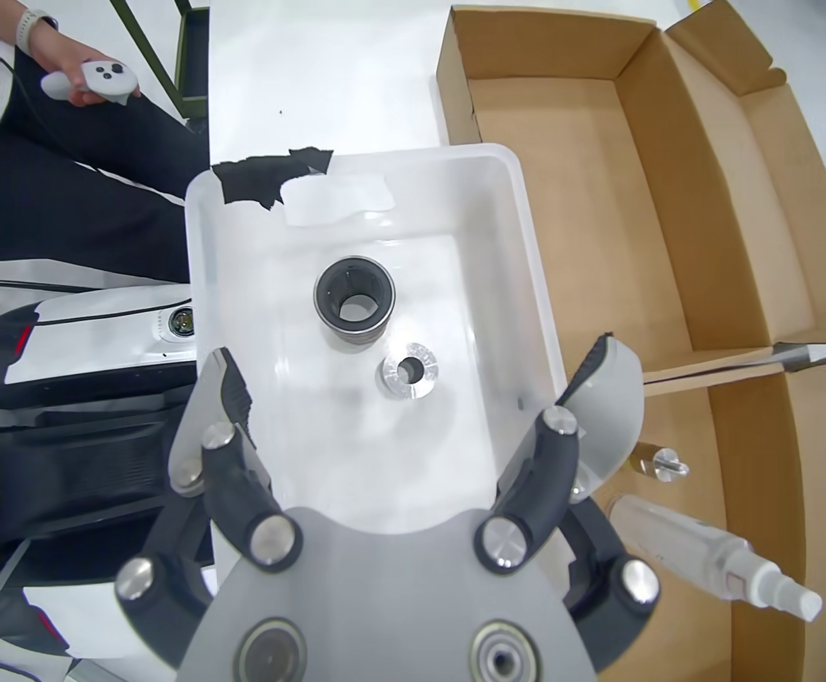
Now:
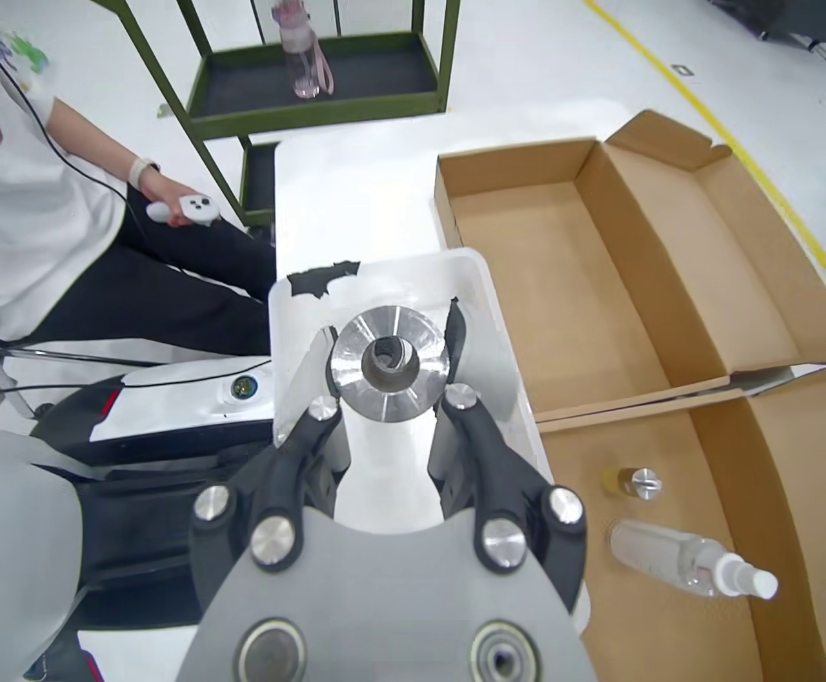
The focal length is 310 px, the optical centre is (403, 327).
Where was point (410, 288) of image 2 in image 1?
[404, 202]
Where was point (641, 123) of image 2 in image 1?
[707, 14]
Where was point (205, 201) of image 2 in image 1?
[117, 69]
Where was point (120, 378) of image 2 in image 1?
[34, 308]
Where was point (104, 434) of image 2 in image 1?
[21, 375]
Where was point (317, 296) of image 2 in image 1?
[266, 205]
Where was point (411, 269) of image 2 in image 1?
[408, 173]
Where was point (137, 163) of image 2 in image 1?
[25, 17]
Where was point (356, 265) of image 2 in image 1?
[326, 155]
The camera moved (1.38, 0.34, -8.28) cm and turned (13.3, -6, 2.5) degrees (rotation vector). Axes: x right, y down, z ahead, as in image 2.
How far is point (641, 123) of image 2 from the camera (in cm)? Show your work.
Same point in image 1: (707, 14)
Lens distortion: too large to triangulate
Depth by eye ≈ 35.6 cm
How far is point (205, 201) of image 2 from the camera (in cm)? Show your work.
Same point in image 1: (117, 69)
Lens distortion: too large to triangulate
Depth by eye ≈ 57.8 cm
